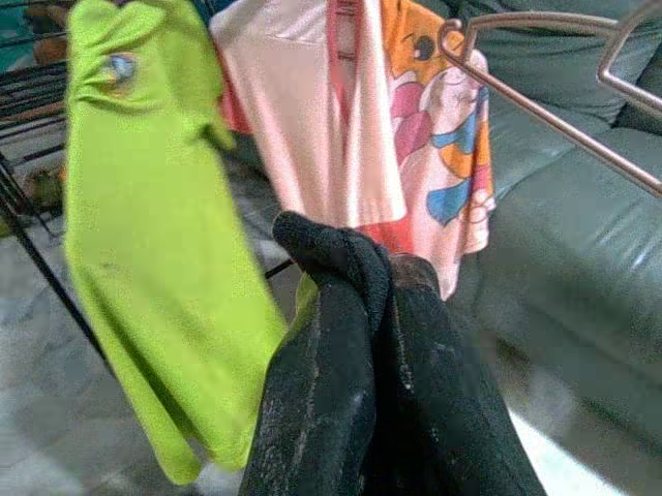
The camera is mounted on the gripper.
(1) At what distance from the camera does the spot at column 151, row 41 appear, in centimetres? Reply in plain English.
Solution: Looks like 42.8 cm.
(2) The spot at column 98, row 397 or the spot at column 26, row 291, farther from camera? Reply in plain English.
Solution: I think the spot at column 26, row 291.
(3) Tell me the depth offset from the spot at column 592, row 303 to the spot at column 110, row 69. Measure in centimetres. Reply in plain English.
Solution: My estimate is -19.3 cm.
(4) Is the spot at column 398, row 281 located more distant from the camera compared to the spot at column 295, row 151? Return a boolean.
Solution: False
